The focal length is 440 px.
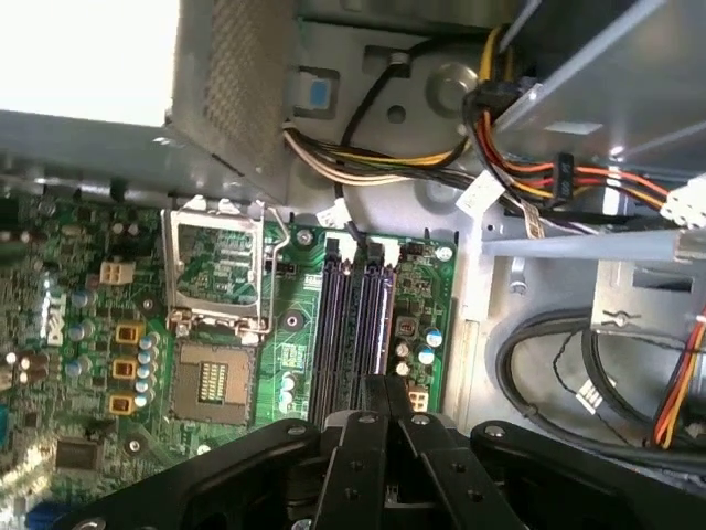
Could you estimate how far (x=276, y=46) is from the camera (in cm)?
16.8

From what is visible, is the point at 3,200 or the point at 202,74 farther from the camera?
the point at 3,200

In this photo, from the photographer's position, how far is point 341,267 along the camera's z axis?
216 mm

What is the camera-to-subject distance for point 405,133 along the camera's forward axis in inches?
9.14

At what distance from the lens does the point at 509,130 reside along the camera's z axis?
0.180 meters

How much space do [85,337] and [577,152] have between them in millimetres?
259

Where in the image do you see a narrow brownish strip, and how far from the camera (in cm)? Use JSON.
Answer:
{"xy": [373, 321], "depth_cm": 22.0}

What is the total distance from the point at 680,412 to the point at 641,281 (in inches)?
4.50

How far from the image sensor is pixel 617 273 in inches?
7.26

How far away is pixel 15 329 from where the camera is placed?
0.735ft

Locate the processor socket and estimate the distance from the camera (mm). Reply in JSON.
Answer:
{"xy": [214, 271], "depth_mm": 224}

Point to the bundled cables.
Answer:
[489, 146]

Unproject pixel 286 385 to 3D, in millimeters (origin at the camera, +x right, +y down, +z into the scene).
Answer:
(-35, 60, 227)

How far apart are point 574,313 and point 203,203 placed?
19.5 centimetres

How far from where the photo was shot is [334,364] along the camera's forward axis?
0.222 m

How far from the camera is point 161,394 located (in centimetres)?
22.7

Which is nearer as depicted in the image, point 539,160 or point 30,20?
point 30,20

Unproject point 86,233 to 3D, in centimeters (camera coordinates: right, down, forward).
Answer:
(-13.8, -1.9, 22.2)

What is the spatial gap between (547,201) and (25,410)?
285 millimetres

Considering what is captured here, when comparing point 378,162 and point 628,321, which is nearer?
point 628,321
